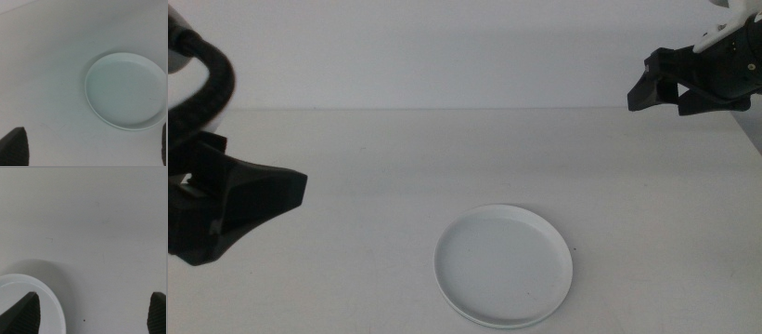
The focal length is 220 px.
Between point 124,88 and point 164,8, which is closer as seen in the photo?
point 124,88

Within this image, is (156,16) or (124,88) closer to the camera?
(124,88)

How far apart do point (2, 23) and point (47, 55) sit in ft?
0.569

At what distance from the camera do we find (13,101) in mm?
487

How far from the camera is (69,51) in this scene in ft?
1.825

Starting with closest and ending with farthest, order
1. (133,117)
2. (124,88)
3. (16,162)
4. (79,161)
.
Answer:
(16,162), (79,161), (133,117), (124,88)

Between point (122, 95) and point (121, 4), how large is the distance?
0.302 m

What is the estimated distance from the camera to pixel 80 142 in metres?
0.434

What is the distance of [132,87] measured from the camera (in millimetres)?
494

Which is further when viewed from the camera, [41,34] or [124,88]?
[41,34]

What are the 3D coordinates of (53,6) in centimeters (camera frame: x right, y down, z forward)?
(-8.4, -22.1, 64.6)

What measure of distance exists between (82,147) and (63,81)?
0.159 metres

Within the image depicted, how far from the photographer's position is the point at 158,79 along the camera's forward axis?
0.499 metres

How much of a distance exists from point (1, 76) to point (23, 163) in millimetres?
446

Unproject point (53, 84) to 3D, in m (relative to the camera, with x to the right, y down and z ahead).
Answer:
(-0.067, 0.003, 0.507)

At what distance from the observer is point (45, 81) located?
0.512 meters

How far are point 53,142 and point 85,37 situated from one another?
0.286 meters

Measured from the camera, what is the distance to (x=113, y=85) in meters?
0.498

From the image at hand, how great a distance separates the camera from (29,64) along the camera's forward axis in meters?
0.539

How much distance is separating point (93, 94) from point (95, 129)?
0.264 feet

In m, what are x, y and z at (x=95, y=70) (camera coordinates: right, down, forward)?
(0.030, -0.030, 0.520)

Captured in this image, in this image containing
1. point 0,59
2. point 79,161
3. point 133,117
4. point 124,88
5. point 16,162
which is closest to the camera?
point 16,162

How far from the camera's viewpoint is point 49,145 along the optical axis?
433 mm
